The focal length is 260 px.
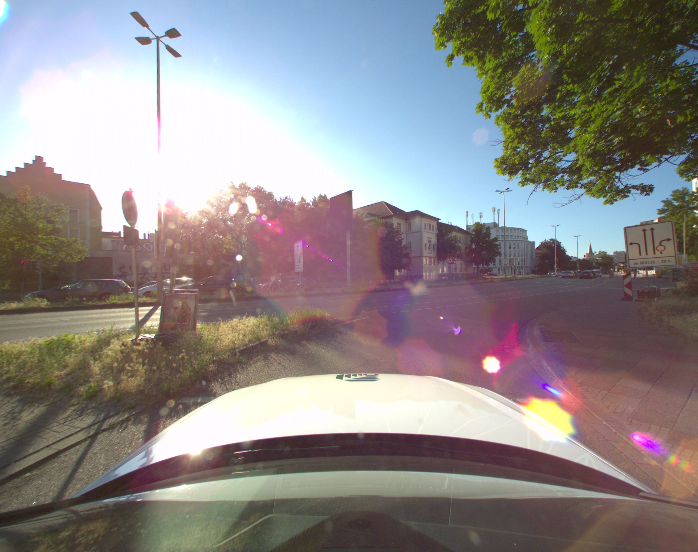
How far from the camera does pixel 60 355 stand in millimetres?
4439

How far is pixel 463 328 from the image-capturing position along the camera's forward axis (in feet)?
24.4

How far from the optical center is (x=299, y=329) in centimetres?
671

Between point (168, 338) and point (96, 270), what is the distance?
43.5 metres

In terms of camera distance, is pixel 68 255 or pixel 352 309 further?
pixel 68 255

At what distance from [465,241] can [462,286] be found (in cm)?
5497

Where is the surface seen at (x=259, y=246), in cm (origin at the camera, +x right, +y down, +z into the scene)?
(-1596, -467, 4411)

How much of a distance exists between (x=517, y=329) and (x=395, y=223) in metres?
46.1

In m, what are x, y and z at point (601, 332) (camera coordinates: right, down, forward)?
(5.74, 1.32, 6.06)

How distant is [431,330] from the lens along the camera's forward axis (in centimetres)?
729

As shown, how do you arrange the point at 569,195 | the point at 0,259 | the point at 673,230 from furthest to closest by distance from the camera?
the point at 0,259, the point at 673,230, the point at 569,195

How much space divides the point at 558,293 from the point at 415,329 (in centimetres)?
1593

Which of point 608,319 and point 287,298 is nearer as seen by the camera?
point 608,319

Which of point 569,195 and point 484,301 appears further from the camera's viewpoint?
point 484,301

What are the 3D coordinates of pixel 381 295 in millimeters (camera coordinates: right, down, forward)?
(1837, 1376, 17251)

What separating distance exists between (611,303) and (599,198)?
523 cm

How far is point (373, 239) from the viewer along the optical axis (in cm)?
3880

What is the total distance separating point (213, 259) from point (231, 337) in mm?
27900

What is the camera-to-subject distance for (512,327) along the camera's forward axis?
24.7ft

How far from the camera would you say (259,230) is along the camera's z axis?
1707 inches

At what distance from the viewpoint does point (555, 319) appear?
7957mm

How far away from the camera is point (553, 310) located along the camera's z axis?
983cm

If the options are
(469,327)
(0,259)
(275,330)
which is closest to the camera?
(275,330)
